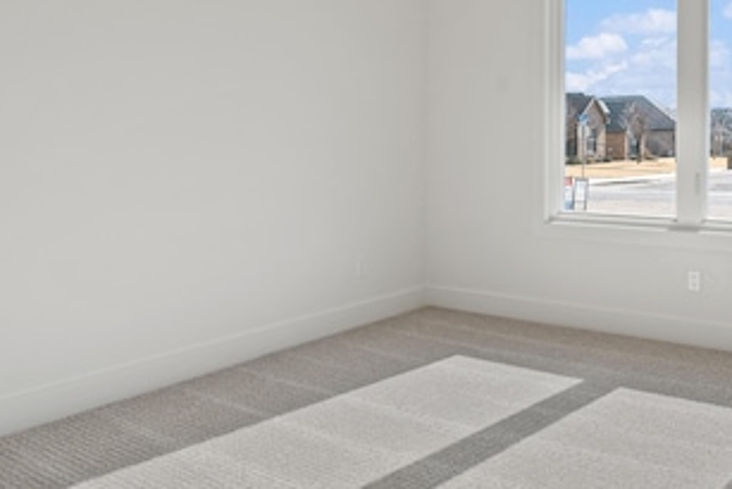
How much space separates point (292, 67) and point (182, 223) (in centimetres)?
100

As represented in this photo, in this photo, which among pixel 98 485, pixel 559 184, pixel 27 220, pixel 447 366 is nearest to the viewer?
pixel 98 485

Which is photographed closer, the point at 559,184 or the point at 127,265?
the point at 127,265

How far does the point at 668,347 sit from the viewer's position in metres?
3.84

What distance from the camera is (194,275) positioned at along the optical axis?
369 centimetres

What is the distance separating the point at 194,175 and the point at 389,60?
1.52 meters

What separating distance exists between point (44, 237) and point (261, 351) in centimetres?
123

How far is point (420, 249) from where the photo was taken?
16.2 feet

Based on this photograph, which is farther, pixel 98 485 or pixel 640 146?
pixel 640 146

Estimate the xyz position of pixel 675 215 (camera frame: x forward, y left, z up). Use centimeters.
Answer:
(394, -168, 15)

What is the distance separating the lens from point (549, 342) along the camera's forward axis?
4.02 m

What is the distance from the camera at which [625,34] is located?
405cm

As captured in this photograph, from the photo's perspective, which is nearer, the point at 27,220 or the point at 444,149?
the point at 27,220

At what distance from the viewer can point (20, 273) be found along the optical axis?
3096mm

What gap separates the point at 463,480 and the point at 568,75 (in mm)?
2678

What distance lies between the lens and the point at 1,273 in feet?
9.99

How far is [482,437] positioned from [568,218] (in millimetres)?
1920

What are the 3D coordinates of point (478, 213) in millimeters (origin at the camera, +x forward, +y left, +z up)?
(4654, -698, 193)

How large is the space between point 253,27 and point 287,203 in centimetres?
90

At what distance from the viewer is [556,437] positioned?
277 cm

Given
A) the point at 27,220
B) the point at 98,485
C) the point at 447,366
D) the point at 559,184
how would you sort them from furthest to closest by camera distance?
the point at 559,184
the point at 447,366
the point at 27,220
the point at 98,485

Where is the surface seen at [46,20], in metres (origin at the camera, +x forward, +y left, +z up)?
(3.07, 1.20, 0.86)

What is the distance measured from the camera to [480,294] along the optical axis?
4.72 metres
